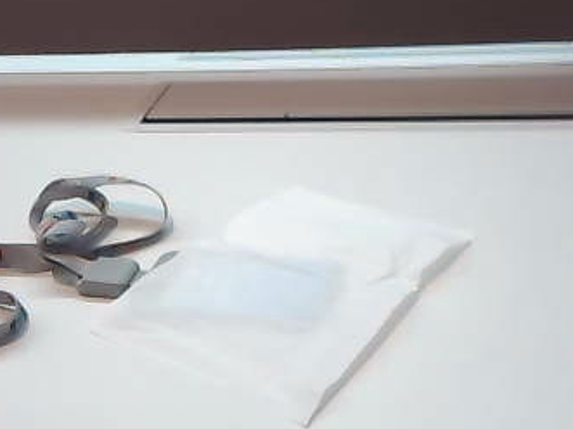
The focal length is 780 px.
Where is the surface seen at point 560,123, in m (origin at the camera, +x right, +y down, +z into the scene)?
(0.206, -0.069, 0.600)

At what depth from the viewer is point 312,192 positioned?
1.700 feet

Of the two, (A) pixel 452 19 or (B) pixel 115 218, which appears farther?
(A) pixel 452 19

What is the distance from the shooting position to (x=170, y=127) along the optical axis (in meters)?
0.64

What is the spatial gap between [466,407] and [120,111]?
43.8 cm

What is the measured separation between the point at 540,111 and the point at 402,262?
0.25 metres

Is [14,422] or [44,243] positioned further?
[44,243]

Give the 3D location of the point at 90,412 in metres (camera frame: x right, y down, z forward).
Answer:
(-0.085, 0.086, 0.342)

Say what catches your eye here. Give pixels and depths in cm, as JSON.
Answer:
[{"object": "white tissue", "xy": [291, 288], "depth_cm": 41.6}, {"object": "ID card", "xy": [241, 289], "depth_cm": 41.6}]

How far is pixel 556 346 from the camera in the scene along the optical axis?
367 millimetres

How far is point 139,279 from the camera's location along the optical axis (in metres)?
0.42

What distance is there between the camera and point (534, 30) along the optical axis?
695 millimetres

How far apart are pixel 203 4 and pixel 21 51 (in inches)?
7.49

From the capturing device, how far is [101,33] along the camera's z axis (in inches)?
29.21

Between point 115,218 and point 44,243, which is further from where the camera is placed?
point 115,218

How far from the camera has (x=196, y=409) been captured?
34.1 cm

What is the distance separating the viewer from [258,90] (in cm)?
70.3

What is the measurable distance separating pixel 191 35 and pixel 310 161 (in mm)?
238
